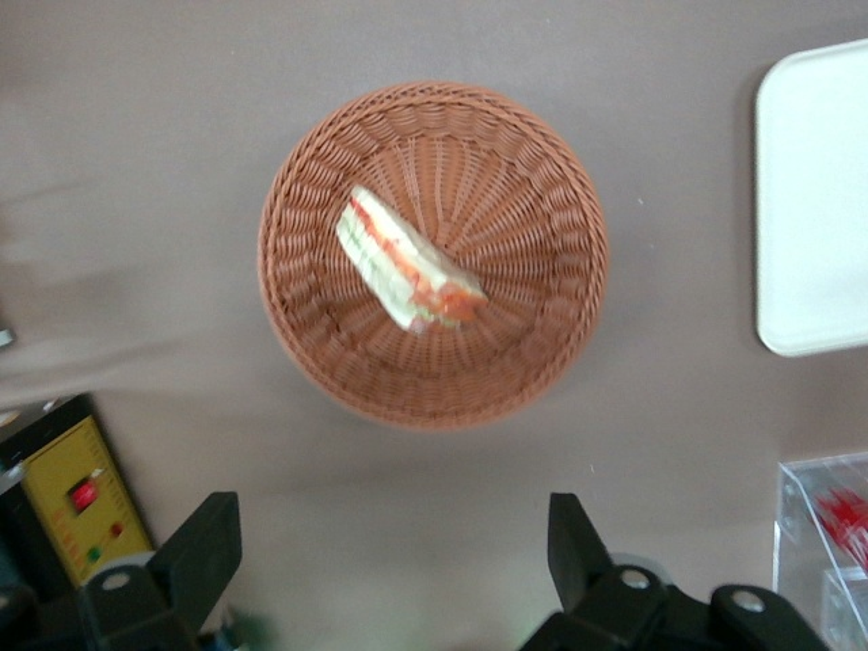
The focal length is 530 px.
Operator: how far from the basket at <471, 168> are the gripper tips right now
Answer in mm.
Robot: 351
